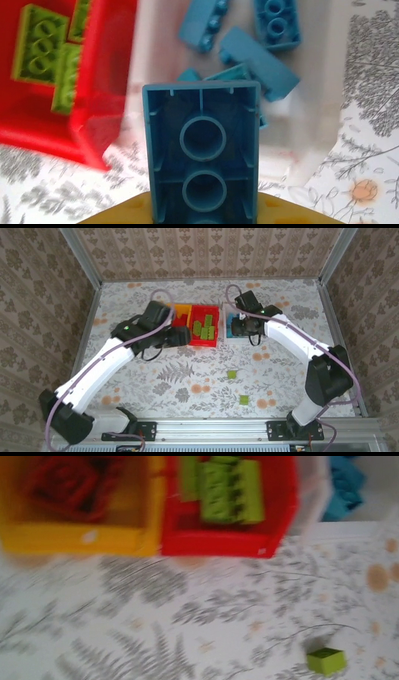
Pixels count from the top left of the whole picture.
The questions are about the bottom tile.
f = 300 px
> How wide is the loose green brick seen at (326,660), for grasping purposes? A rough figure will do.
Width-wise, the loose green brick seen at (326,660) comes in at 0.04 meters.
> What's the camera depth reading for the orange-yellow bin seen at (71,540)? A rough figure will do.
The orange-yellow bin seen at (71,540) has a depth from the camera of 0.24 meters.
